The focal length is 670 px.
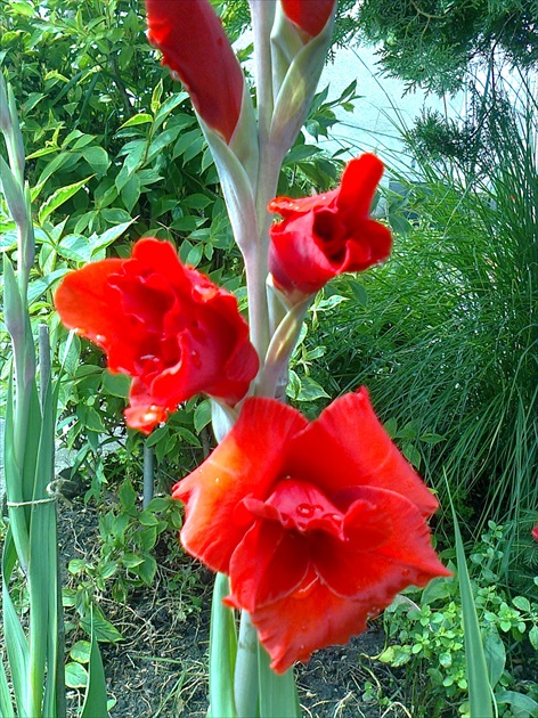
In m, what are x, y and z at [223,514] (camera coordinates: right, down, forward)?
(-0.02, 0.08, 0.36)

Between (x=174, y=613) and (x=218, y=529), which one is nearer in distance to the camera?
(x=218, y=529)

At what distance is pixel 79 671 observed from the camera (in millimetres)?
1069

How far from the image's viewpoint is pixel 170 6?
37 cm

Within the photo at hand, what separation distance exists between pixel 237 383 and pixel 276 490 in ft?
0.21

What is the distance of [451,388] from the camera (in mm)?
1591

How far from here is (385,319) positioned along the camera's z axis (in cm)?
177

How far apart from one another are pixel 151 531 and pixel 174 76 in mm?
954

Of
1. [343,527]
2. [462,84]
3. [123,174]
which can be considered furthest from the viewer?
[462,84]

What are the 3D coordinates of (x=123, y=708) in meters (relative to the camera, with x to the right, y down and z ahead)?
(-0.24, 0.58, 1.12)

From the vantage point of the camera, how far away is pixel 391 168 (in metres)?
2.08

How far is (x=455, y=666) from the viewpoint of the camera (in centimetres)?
104

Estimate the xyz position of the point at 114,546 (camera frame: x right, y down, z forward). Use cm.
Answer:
(-28, 33, 120)

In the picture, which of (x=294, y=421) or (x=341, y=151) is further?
(x=341, y=151)

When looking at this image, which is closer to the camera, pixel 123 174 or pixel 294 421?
pixel 294 421

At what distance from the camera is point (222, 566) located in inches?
14.3

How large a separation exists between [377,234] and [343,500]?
0.15 m

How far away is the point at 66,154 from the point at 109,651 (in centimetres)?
89

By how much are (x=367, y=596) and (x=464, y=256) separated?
1.50 m

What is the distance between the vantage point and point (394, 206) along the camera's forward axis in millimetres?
1247

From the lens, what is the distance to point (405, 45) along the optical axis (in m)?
1.39

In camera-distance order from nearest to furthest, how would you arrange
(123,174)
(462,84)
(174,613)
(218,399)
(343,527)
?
(343,527) < (218,399) < (123,174) < (174,613) < (462,84)

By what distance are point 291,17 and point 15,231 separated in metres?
0.71
